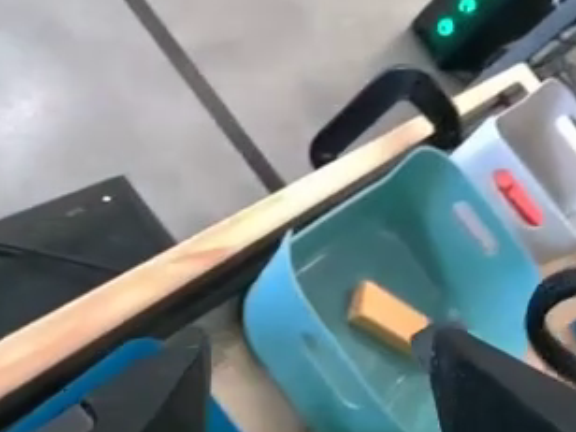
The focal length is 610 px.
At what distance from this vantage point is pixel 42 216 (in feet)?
2.355

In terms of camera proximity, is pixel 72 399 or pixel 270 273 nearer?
pixel 72 399

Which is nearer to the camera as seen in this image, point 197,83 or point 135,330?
point 135,330

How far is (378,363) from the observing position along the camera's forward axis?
41.0 cm

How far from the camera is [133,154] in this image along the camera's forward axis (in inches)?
57.85

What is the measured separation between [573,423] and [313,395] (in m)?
0.274

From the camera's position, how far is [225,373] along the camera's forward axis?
1.139ft

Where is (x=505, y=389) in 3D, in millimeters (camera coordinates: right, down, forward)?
(29, 23, 80)

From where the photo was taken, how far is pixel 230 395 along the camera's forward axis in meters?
0.341

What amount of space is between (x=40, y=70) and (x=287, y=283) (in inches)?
52.17

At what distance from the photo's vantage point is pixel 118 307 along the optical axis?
1.055ft

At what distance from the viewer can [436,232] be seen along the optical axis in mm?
468

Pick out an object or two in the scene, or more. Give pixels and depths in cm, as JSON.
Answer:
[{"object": "orange block", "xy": [386, 315], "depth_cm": 41.7}, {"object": "white bin", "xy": [569, 163], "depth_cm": 65.4}, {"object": "teal bin", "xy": [350, 285], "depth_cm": 43.3}]

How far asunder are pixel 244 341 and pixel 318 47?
1.893 meters

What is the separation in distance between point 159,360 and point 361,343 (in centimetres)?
33.8

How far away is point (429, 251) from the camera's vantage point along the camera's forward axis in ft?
1.565

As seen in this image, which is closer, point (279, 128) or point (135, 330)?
point (135, 330)

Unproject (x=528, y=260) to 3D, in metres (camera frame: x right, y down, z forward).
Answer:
(0.172, 0.033, 0.434)
